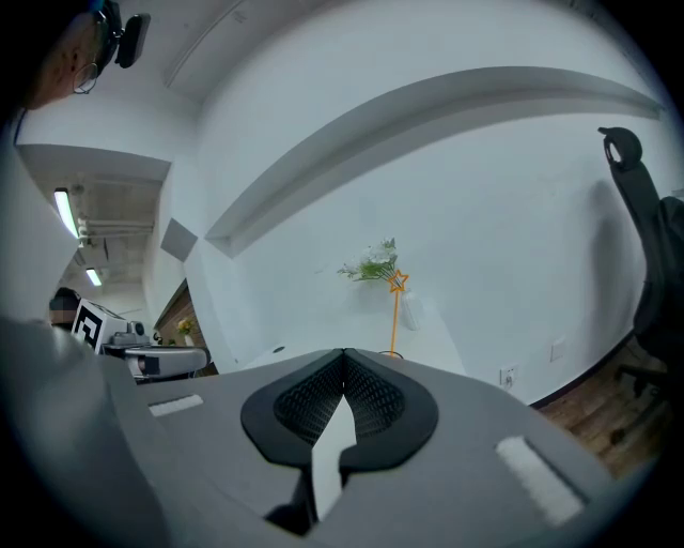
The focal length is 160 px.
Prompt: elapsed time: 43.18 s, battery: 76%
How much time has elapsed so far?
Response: 43.18 s

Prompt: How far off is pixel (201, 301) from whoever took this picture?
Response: 79.7 cm, roughly.

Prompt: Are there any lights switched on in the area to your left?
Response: Yes, on the ceiling

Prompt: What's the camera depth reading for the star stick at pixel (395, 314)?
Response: Maybe 54.2 cm.

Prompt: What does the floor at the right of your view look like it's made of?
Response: Wood or wood-look planks

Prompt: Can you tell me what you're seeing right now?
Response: Through a wide-angle lens I see a dark gripper in front of a white wall, with white flowers and an orange star on a stick ahead, a black chair to the right and part of a person's face at the upper left.

